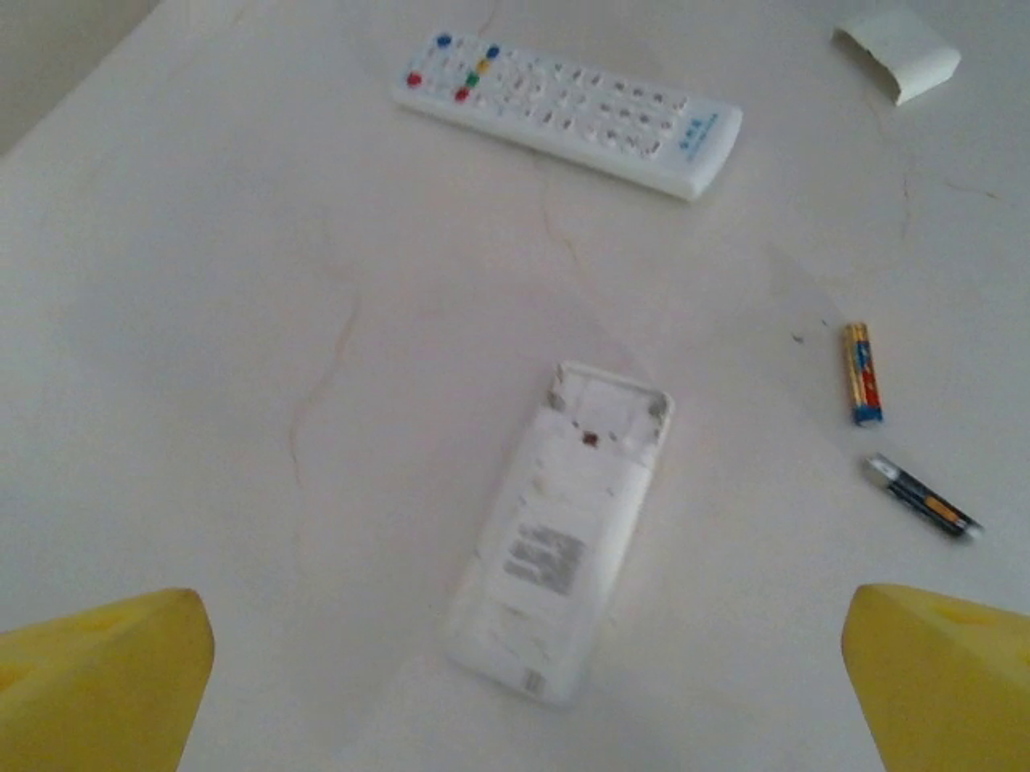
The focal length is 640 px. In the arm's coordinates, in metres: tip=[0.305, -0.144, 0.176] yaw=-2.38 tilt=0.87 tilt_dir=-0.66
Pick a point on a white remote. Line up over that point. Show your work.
White remote: pixel (660, 137)
Going straight down, the gripper lands at: (599, 644)
Offset right in the picture ~ 0.042 m
Offset up in the picture ~ 0.217 m
Picture right, in the arm's axes = (cos(yaw), sin(yaw)) = (cos(-2.38), sin(-2.38)) = (-0.724, -0.690)
Picture up, in the arm's axes = (-sin(yaw), cos(yaw)) = (0.690, -0.724)
Move = offset right * picture right + offset up * picture up = 0.042 * (-0.724, -0.690) + 0.217 * (0.690, -0.724) = (0.119, -0.186) m
New position = tip + move = (0.305, -0.144) + (0.119, -0.186) = (0.424, -0.330) m
Distance to move = sqrt(0.119**2 + (-0.186)**2) = 0.221 m
Already lined up (within 0.02 m)? 0.221 >= 0.02, so no
